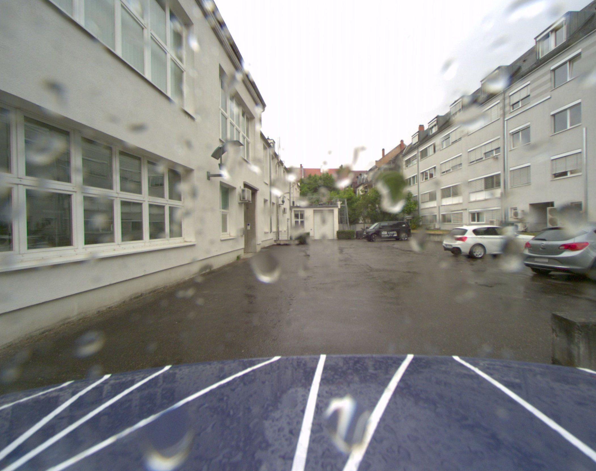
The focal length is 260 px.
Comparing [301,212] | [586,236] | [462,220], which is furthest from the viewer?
[301,212]

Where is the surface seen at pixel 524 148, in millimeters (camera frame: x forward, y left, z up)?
(17781, -17358, 6616)

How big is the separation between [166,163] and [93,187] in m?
4.32

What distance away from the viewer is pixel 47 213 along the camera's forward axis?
28.7 ft

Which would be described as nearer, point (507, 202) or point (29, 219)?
point (29, 219)

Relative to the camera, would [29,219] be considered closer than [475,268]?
Yes

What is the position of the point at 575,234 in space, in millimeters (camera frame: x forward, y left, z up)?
(5745, -6920, 8)

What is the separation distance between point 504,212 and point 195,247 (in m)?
23.8

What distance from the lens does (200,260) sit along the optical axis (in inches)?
322

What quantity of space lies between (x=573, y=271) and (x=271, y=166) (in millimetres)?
18677

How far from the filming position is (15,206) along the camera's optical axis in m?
3.88

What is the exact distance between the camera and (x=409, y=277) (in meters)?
8.00

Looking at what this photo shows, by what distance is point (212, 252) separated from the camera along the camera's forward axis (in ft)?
29.7

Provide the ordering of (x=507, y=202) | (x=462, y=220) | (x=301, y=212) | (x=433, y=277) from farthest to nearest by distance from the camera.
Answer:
(x=301, y=212)
(x=462, y=220)
(x=507, y=202)
(x=433, y=277)

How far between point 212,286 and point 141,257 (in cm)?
204

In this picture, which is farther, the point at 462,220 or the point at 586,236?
the point at 462,220

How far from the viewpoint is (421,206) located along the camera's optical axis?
34.9 meters

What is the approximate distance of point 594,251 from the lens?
209 inches

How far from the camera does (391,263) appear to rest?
35.0 ft

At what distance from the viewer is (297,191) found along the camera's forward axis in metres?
39.4

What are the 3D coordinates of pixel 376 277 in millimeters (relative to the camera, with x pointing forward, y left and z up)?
(7987, -2522, -1333)

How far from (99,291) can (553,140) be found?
80.2 ft

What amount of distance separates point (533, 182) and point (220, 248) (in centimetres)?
2189
